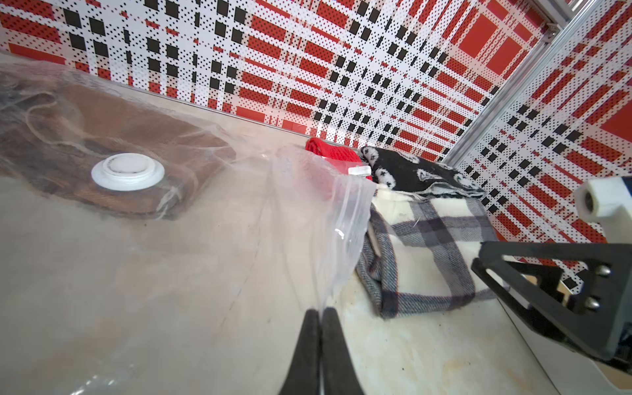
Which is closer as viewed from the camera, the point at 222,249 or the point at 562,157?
the point at 222,249

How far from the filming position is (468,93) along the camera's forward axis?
66.6 cm

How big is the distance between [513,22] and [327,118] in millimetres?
512

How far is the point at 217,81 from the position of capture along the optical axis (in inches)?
19.27

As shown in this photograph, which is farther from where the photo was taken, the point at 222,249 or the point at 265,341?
the point at 222,249

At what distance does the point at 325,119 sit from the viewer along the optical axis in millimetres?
617

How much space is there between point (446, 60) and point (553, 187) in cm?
41.5

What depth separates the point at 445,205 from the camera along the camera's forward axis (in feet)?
1.308

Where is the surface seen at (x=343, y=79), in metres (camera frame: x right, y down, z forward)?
(0.064, -0.272, 0.556)

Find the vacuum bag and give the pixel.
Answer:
(342, 208)

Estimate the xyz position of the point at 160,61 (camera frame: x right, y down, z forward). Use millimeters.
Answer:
(-312, -248, 436)

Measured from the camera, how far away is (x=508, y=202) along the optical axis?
651 mm

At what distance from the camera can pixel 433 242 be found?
0.344 metres

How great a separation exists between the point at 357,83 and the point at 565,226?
609mm

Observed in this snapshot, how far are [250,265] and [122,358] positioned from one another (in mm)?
121

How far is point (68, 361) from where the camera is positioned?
0.507ft

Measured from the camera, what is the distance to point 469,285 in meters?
0.317

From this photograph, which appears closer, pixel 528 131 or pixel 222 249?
pixel 222 249
